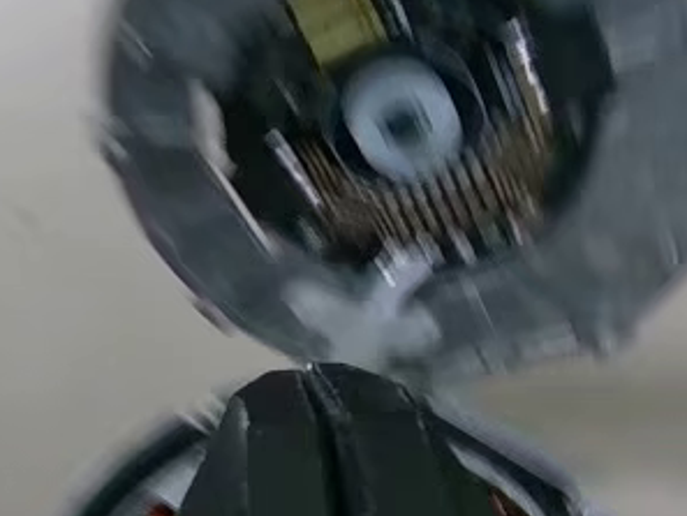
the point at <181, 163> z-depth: 11.5 centimetres
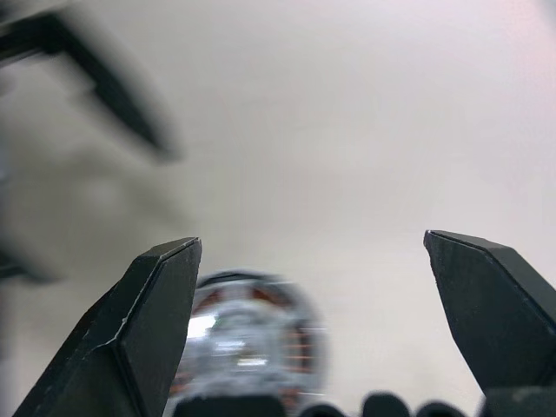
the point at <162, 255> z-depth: 8.0 centimetres
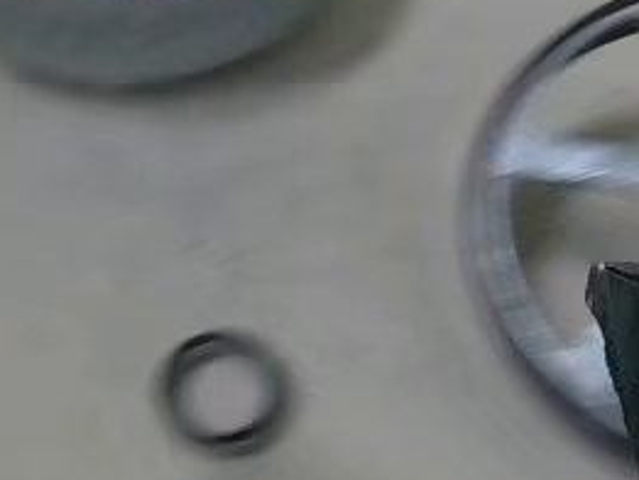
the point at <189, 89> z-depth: 18.1 centimetres
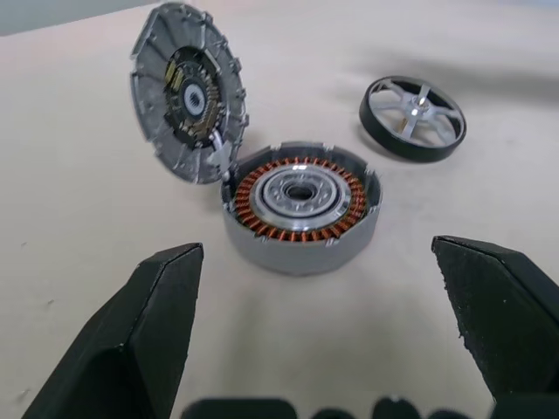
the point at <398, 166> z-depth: 21.5 centimetres
